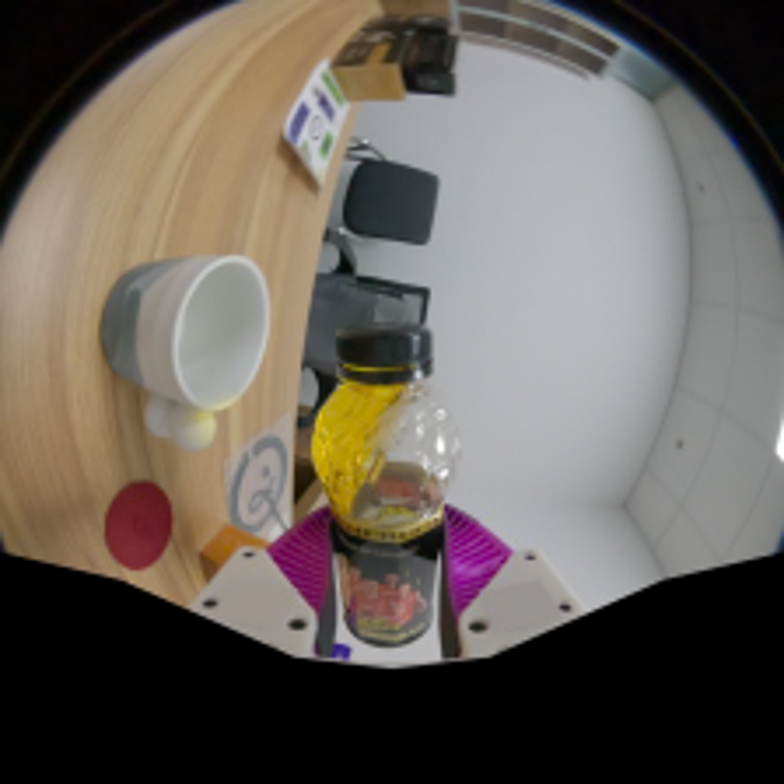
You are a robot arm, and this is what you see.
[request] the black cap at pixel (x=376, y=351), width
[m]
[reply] 0.018m.
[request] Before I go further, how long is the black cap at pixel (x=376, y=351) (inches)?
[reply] 1.3in.
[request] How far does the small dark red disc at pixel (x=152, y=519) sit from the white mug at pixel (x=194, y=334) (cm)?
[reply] 16.9cm.
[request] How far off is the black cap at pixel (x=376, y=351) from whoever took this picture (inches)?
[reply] 3.8in.
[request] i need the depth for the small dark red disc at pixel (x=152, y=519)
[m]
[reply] 0.183m.
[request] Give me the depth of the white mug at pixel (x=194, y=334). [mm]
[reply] 185mm.
